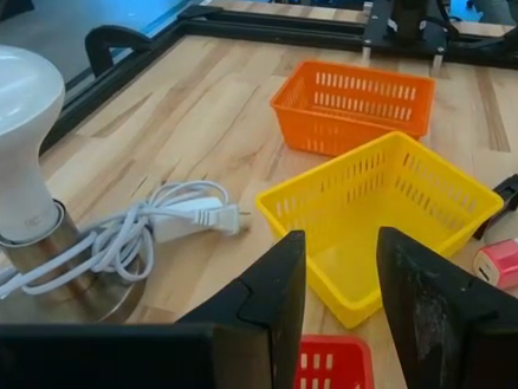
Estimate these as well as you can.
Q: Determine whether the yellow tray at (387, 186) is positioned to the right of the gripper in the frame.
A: yes
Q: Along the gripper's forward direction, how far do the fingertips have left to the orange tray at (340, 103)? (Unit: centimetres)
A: around 37.2 centimetres
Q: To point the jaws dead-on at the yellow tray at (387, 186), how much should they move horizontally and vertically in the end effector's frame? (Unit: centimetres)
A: right by 6.2 centimetres; down by 7.4 centimetres
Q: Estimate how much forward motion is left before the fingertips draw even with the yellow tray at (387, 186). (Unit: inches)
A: around 9.6 inches
